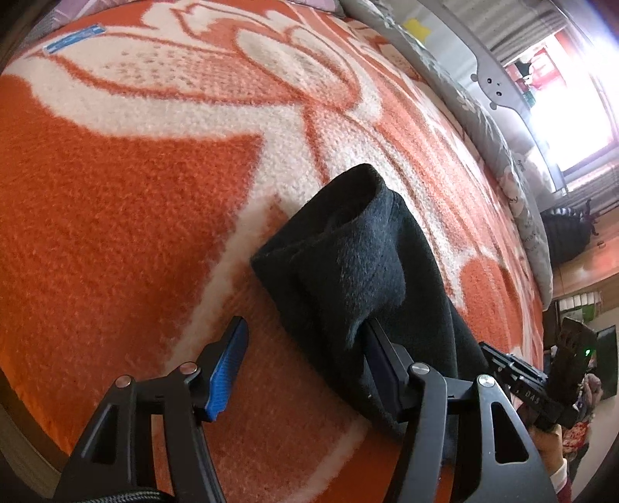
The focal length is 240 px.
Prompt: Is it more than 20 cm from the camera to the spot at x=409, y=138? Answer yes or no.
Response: Yes.

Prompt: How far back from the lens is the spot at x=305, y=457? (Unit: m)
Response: Approximately 0.125 m.

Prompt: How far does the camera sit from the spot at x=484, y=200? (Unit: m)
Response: Approximately 0.540 m.

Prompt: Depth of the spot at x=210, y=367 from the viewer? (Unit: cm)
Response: Approximately 8.0 cm.

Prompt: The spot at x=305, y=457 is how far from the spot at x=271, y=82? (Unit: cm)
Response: Approximately 38.2 cm.

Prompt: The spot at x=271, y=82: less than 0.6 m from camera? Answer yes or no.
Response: Yes.

